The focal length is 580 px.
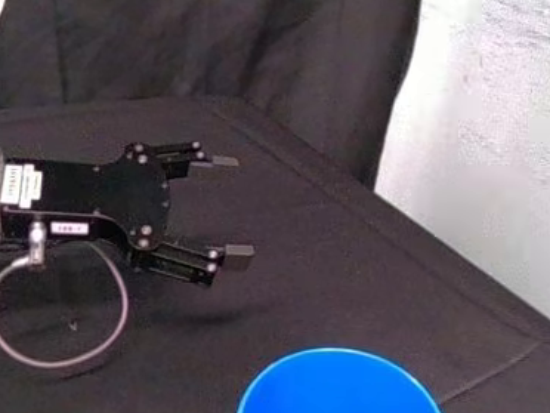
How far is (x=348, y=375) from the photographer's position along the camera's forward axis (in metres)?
0.170

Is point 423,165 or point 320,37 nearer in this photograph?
point 320,37

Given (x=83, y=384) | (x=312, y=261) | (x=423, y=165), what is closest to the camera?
(x=83, y=384)

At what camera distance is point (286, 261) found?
1.706 feet

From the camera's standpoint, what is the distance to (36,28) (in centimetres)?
71.8

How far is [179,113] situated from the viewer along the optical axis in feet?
2.601

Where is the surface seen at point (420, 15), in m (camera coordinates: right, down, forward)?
(0.223, -0.290, 0.916)

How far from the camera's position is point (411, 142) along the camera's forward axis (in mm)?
972

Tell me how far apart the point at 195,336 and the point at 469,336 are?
0.713 feet

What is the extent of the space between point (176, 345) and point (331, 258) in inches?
7.06

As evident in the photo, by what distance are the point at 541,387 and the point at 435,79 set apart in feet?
1.961

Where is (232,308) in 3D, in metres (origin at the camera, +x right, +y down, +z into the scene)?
(-0.033, 0.080, 0.453)

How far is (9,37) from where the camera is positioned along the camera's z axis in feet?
2.328

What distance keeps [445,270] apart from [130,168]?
307 millimetres

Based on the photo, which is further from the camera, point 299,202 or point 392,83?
point 392,83

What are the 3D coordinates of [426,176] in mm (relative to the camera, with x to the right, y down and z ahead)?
(247, -47, 952)

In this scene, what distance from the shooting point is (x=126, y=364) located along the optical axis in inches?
15.27

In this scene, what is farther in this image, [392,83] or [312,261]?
[392,83]

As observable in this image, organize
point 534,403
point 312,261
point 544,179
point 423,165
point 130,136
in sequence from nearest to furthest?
point 534,403
point 312,261
point 130,136
point 544,179
point 423,165

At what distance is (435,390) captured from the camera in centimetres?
39.9

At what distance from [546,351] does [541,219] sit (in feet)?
1.221

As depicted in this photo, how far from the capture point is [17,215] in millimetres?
338

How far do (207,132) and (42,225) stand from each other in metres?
0.420
